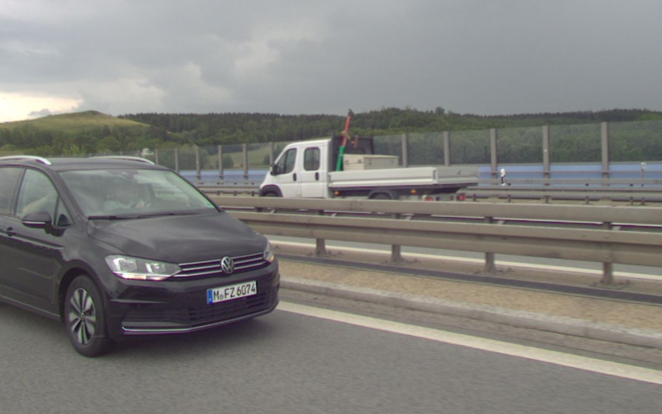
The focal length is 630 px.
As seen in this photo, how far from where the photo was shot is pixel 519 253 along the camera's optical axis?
669 cm

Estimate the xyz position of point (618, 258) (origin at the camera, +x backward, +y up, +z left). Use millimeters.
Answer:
(-6079, -476, -2785)

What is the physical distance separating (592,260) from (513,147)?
25.0 ft

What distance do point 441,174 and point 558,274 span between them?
721 cm

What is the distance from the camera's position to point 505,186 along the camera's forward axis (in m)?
13.5

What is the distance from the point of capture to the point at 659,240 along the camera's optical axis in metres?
5.80

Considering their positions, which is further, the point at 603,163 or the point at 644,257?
the point at 603,163

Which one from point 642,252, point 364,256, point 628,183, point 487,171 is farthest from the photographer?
point 628,183

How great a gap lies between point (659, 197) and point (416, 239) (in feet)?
45.0

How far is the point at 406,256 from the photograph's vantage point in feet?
32.5

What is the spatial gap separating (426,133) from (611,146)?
8442mm

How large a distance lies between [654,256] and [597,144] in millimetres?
16030

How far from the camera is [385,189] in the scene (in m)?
15.7

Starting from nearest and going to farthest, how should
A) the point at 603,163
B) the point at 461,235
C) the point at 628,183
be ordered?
the point at 461,235 → the point at 628,183 → the point at 603,163

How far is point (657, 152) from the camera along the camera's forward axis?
19555mm

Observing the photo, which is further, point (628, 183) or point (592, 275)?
point (628, 183)

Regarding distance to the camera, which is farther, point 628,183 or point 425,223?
point 628,183

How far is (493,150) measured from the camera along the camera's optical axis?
75.9ft

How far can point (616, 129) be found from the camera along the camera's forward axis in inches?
803

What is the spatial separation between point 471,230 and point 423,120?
28.8ft

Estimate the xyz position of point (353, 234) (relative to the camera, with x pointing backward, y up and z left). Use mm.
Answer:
(-8265, -344, -328)

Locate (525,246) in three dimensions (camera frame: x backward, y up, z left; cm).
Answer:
(-669, -40, -208)

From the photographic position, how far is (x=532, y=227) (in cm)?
660
